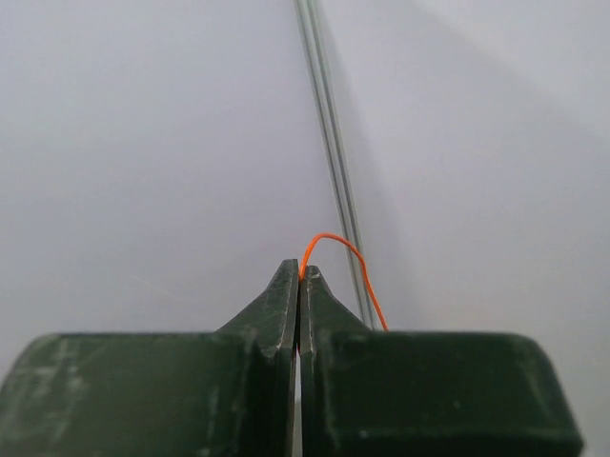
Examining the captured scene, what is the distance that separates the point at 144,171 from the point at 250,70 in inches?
10.55

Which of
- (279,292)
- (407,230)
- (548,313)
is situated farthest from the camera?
(407,230)

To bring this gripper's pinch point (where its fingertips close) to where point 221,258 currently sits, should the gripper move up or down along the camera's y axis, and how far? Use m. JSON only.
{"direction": "down", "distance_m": 0.042}

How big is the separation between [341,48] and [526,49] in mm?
343

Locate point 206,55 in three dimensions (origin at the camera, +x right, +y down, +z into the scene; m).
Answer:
(-0.176, -0.303, 0.652)

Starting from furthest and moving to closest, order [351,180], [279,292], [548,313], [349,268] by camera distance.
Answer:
[349,268]
[351,180]
[548,313]
[279,292]

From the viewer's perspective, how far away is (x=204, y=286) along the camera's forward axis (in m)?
0.730

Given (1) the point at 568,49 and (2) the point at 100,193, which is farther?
(2) the point at 100,193

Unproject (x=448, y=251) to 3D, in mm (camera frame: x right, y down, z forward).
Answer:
(252, 42, 660)

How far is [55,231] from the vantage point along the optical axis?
599 millimetres

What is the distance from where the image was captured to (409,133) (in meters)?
0.634

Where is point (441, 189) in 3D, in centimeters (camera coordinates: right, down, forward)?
(22.6, -6.4, 62.1)

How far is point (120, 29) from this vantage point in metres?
0.588

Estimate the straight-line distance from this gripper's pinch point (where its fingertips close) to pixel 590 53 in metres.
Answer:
0.439

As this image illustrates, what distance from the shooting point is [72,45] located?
564 mm

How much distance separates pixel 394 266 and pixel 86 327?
1.967ft

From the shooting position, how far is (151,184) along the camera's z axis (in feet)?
2.138

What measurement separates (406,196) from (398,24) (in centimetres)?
28.8

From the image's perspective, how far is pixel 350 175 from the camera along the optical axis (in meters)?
0.818

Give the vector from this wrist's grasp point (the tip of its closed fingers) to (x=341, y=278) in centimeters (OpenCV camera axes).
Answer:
(8.8, 10.4, 75.6)

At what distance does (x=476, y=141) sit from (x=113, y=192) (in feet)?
1.908

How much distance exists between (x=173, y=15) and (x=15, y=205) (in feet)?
1.296

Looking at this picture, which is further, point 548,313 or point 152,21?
point 152,21

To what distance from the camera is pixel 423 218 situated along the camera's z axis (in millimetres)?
680

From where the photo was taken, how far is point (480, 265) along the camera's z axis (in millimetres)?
610

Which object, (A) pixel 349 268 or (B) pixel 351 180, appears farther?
(A) pixel 349 268

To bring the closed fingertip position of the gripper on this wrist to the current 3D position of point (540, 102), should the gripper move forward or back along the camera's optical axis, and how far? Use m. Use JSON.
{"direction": "forward", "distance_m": 0.298}
